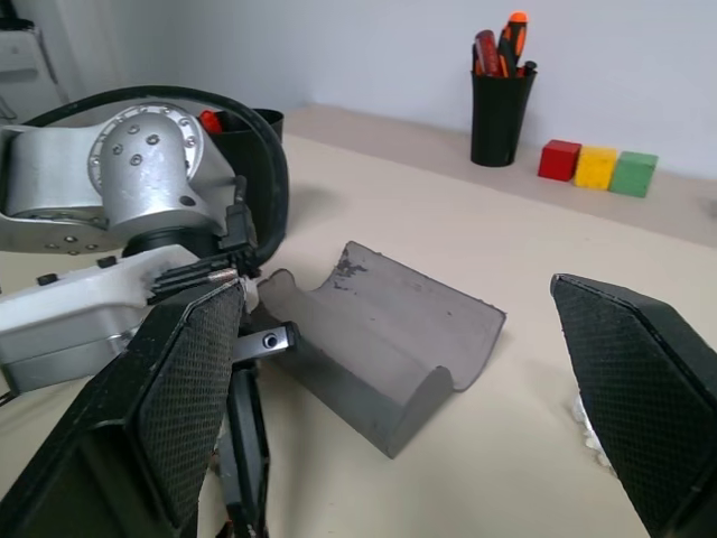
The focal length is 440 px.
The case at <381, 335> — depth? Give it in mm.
Depth: 304 mm.
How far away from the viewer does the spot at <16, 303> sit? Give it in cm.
It's about 13.2 cm away.
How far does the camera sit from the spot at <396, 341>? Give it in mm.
Depth: 299 mm.
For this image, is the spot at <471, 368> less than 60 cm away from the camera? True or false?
true
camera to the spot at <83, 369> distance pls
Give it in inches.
Around 5.4 in.
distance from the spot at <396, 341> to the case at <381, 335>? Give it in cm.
Around 1.1 cm, point to point.
